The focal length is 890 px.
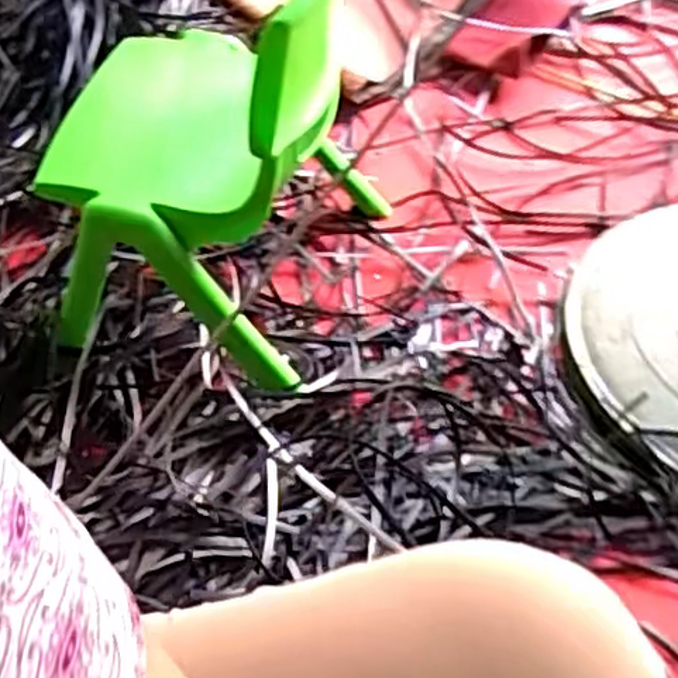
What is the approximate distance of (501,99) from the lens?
4.488 feet

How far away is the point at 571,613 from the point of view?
0.403 meters

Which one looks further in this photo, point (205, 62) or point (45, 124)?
point (45, 124)

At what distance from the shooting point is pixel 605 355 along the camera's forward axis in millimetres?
1056

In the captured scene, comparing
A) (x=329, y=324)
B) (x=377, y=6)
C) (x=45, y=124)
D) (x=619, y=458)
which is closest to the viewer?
(x=619, y=458)

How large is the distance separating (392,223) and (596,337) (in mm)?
307

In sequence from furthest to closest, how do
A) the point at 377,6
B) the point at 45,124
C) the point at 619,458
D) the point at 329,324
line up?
the point at 377,6 → the point at 45,124 → the point at 329,324 → the point at 619,458

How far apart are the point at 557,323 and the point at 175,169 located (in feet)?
1.721

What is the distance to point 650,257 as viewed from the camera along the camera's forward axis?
114.7cm

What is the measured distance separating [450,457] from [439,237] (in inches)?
13.14

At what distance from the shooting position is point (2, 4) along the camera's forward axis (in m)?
1.364

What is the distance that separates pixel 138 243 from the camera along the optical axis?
2.840 feet

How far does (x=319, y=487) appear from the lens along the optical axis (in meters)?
0.949

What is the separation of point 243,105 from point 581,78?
0.701 m

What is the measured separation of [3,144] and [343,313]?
0.553 metres

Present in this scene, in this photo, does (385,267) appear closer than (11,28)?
Yes

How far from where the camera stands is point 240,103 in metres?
0.923

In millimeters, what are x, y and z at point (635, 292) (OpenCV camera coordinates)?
(349, -58, 1105)

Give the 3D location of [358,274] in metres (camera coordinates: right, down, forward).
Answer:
(0.025, -0.086, 1.169)

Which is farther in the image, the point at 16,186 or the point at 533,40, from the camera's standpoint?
the point at 533,40

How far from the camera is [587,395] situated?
3.389ft

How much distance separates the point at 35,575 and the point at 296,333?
857mm

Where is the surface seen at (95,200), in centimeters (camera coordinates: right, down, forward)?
(-24.3, -13.8, 86.1)
